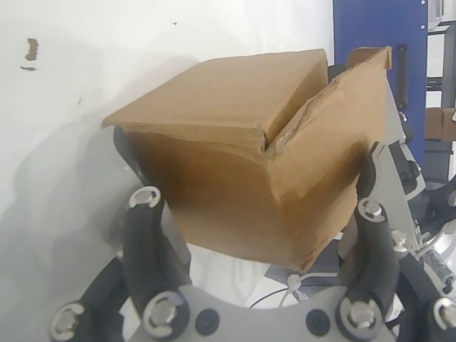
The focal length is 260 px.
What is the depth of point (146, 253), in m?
0.077
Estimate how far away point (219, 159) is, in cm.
9.5
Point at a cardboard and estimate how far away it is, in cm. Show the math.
Pixel: (440, 126)
Endpoints: (449, 141), (450, 108)
Size in pixels = √((450 − 449)² + (141 − 108)²) = 33 px
True size ≈ 8.9 cm
Depth = focal length × true size ÷ size in pixels = 260 × 8.9 ÷ 33 = 70.1 cm
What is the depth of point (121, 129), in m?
0.107
